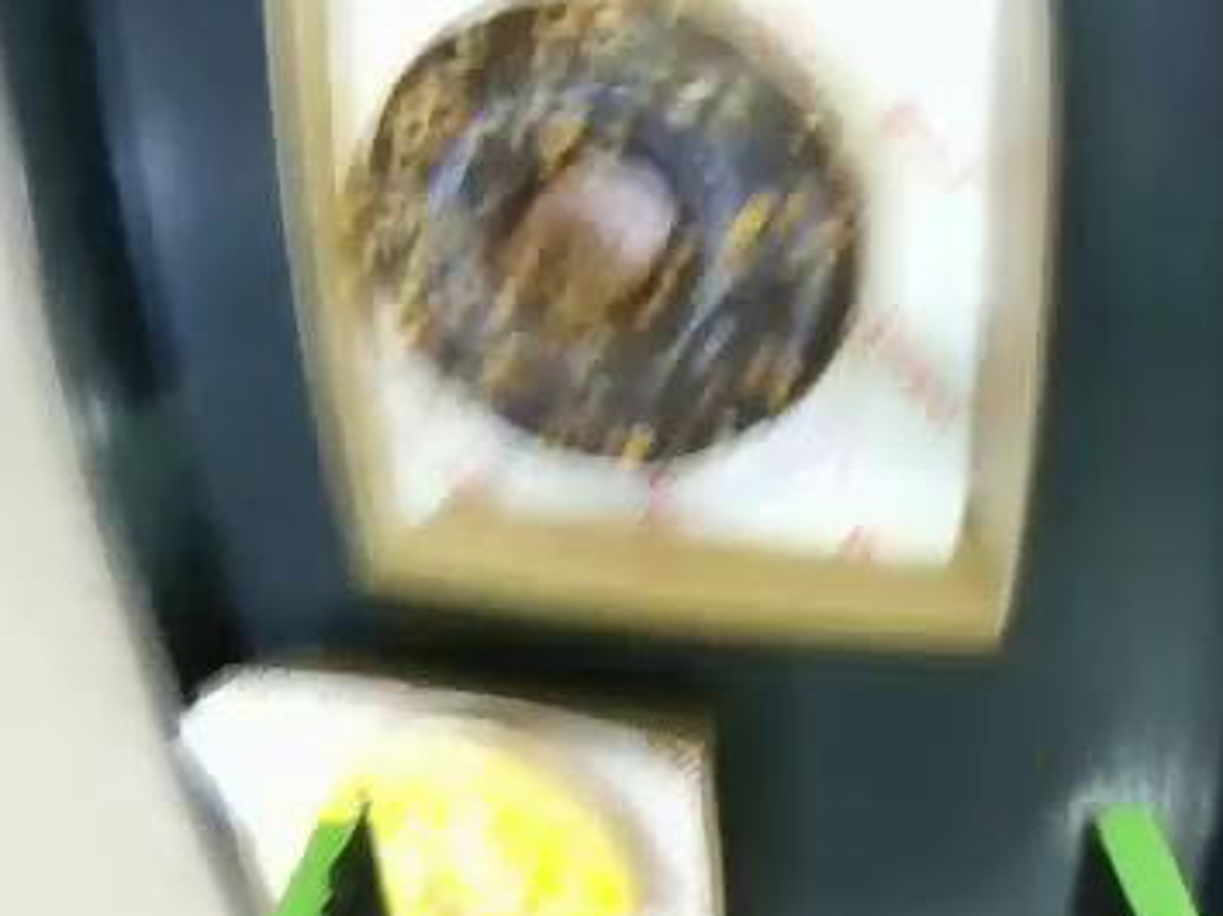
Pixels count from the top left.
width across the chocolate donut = 9.2cm
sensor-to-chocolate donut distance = 21.7cm
